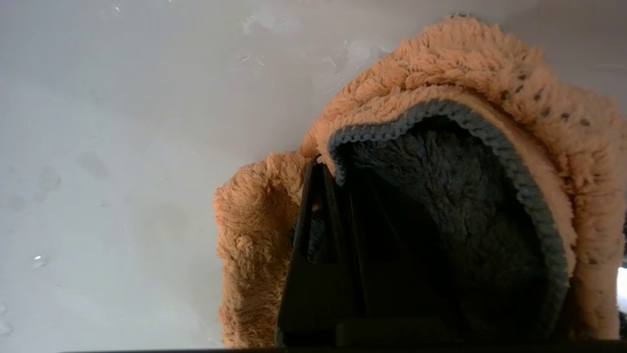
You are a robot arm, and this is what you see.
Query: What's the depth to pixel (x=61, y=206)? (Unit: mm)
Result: Approximately 124 mm
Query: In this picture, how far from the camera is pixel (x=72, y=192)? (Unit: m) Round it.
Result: Approximately 0.12 m
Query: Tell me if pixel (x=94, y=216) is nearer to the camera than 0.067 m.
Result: No
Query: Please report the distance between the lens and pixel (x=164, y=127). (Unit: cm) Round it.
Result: Approximately 11 cm
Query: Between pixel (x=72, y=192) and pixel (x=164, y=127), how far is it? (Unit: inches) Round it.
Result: Approximately 2 in
